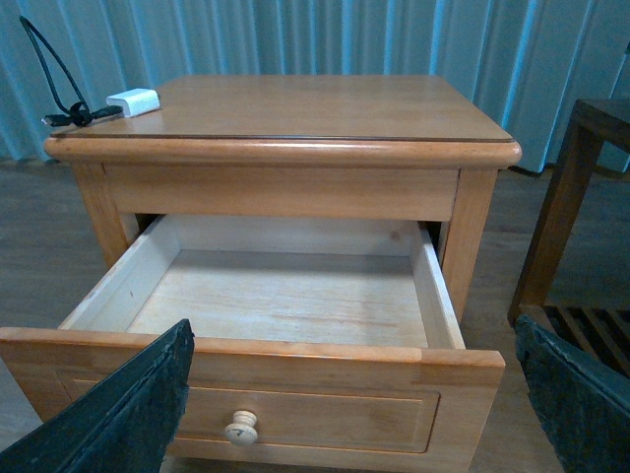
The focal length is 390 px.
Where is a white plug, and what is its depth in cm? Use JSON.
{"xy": [136, 102], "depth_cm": 45.6}
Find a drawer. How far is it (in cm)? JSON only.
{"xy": [322, 319], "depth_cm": 44.5}
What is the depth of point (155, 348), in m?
0.088
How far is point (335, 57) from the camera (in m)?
1.461
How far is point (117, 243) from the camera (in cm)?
46.7
